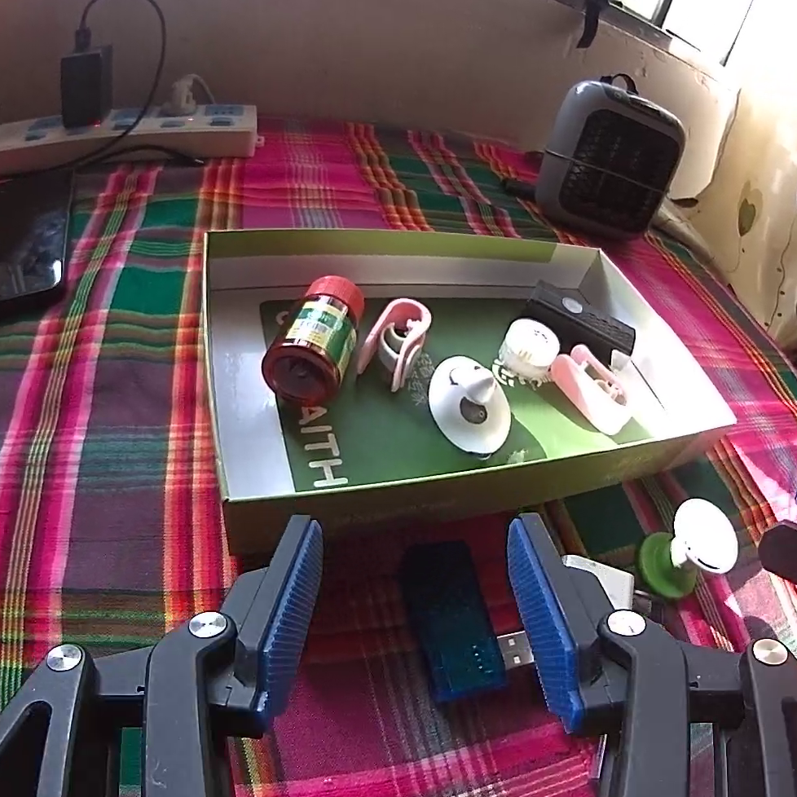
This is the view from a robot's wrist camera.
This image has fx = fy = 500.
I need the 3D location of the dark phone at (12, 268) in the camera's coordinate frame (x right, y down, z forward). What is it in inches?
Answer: (-8.4, -2.7, 7.9)
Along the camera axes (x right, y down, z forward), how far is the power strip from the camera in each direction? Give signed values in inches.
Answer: (-6.0, -8.3, 13.0)
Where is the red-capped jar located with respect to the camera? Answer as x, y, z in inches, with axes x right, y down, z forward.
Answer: (-1.5, -0.5, 7.2)
